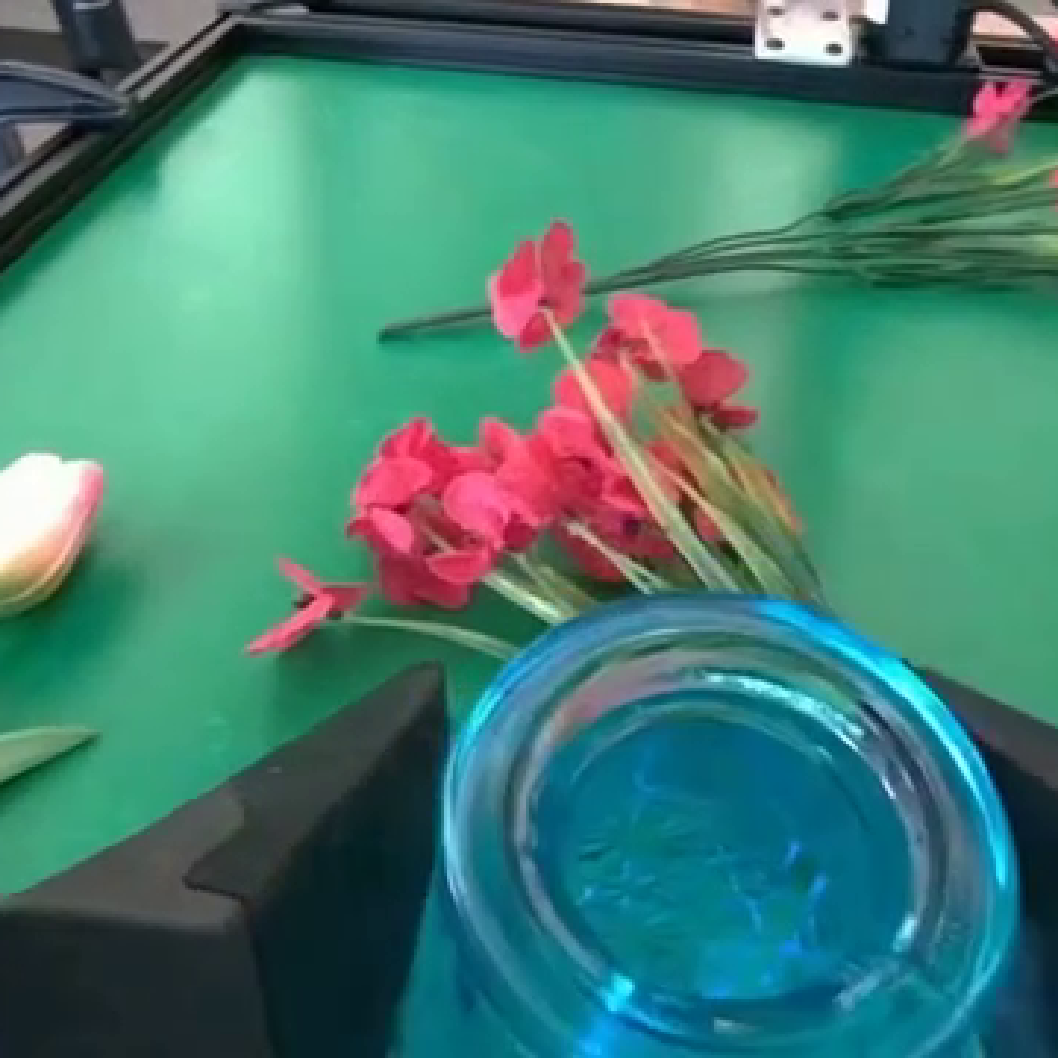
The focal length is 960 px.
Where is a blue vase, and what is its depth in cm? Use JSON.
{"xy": [727, 877], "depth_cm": 8.1}
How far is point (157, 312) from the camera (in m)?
0.347
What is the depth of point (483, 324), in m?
0.345
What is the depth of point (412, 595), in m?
0.243
